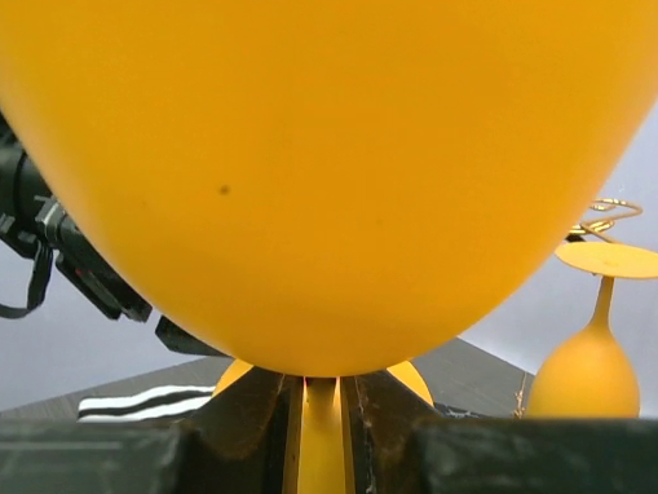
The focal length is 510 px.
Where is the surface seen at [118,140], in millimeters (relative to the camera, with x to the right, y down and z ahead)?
(-23, -12, 56)

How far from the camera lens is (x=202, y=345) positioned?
0.223 meters

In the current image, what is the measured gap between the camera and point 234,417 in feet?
0.261

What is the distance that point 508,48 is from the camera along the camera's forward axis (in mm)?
50

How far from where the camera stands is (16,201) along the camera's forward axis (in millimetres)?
215

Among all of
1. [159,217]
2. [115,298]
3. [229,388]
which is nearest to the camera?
[159,217]

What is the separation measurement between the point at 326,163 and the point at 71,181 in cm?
3.3

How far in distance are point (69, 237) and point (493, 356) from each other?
749 mm

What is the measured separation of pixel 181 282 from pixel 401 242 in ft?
0.101

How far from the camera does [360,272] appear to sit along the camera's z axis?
0.216 feet

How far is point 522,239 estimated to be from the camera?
2.69 inches

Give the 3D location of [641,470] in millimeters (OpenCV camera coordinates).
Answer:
(20, 14, 31)

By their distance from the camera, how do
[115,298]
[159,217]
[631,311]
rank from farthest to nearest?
[631,311], [115,298], [159,217]

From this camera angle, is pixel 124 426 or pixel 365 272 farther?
pixel 365 272

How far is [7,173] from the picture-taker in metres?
0.213

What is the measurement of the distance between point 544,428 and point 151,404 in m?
0.674

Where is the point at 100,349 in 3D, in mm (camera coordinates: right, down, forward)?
(-342, 154, 746)

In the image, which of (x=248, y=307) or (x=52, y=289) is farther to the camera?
(x=52, y=289)

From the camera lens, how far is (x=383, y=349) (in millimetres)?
81

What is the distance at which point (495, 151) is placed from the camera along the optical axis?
0.057 metres

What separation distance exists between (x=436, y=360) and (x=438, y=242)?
76.7 cm

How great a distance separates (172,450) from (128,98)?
0.035 metres

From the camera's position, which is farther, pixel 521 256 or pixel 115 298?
pixel 115 298
